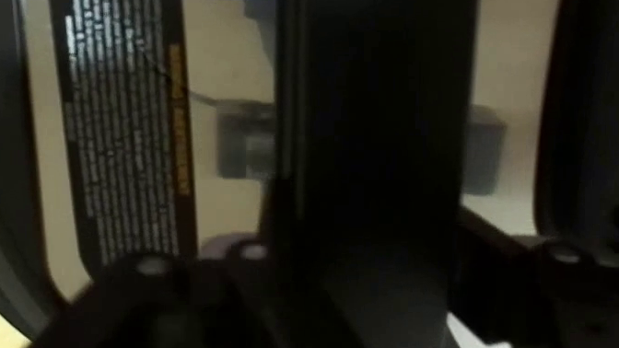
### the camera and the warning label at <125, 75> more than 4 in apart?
Yes.

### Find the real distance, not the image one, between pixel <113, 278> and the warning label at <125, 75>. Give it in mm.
86 mm.

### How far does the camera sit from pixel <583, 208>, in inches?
7.3 in.

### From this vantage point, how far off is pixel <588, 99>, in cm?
17.6 cm.

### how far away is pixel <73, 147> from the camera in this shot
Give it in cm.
19.5 cm.

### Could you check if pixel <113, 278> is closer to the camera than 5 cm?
No.

